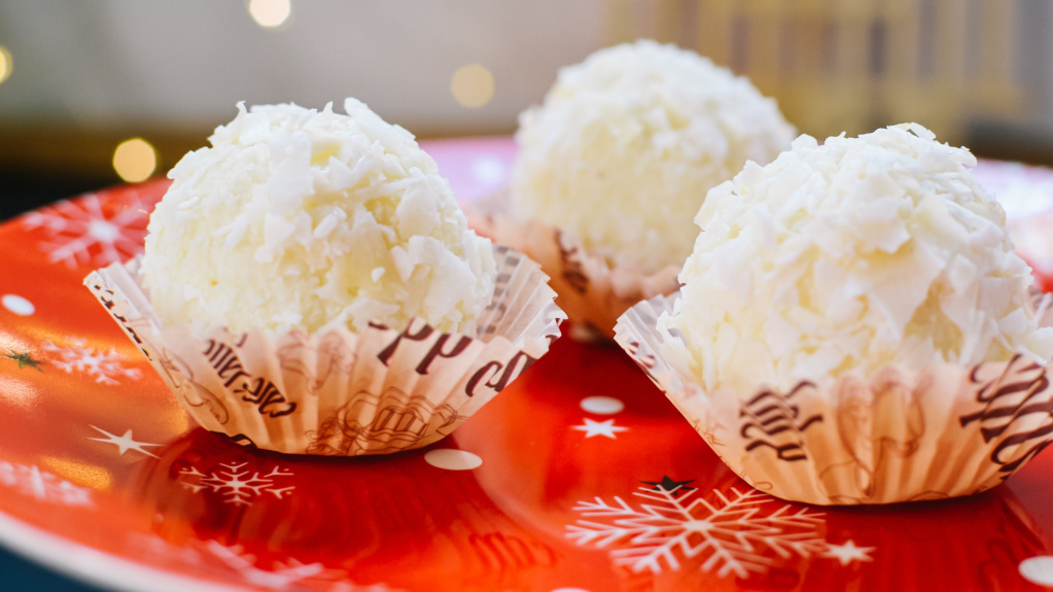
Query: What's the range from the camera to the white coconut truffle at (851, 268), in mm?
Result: 168 millimetres
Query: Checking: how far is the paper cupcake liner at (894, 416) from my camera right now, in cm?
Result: 16.6 centimetres
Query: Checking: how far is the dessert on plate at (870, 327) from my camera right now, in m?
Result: 0.167 metres
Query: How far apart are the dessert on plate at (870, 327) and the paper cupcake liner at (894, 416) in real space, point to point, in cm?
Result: 0.9 centimetres
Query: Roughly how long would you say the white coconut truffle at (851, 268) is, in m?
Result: 0.036 metres
